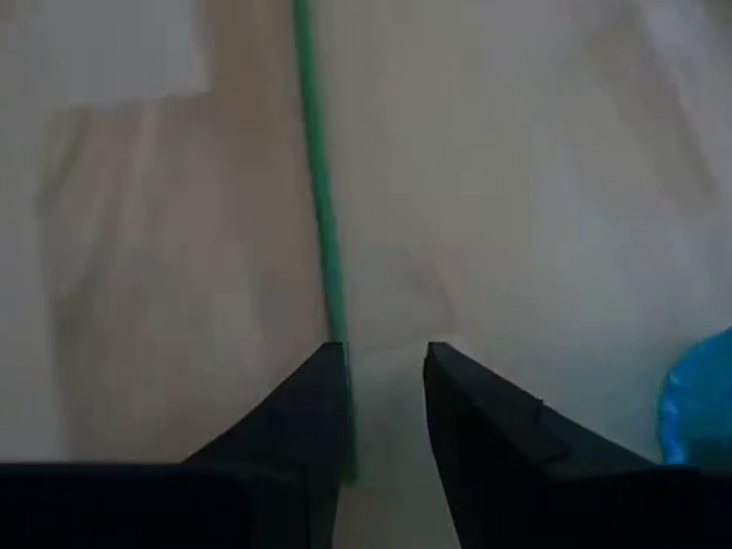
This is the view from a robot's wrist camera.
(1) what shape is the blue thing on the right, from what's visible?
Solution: The part in view has a rounded, curved edge.
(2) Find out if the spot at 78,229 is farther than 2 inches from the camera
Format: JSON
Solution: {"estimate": true}
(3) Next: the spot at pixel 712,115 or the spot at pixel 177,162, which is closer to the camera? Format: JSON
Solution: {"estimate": "spot at pixel 177,162"}
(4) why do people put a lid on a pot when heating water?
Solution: It traps heat so the water boils faster.
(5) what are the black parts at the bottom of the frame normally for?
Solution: gripping and picking things up
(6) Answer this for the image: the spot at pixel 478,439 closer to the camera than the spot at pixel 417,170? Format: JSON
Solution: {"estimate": true}
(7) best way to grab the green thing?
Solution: pinch it gently across its narrow width
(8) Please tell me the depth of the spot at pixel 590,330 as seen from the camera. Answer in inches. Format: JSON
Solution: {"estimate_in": 5.2}
